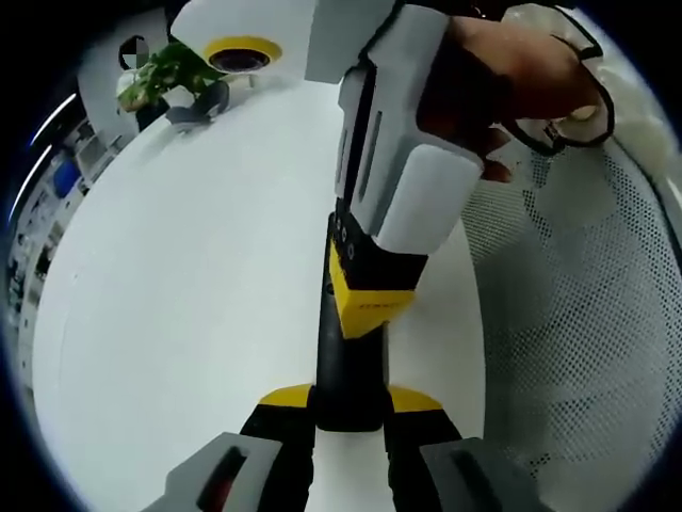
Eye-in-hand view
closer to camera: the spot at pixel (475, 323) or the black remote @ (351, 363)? The black remote @ (351, 363).
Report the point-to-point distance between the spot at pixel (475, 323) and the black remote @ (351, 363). 9.4 cm.
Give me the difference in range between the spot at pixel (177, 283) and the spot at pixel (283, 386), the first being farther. 3.4 cm.
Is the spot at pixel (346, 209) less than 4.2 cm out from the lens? Nope.
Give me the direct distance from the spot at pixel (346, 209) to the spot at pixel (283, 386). 11.1 cm.
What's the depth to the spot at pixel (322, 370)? 11.4 cm.
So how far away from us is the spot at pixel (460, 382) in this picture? 12.3 cm.
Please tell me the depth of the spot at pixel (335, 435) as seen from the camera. 10.9 cm.
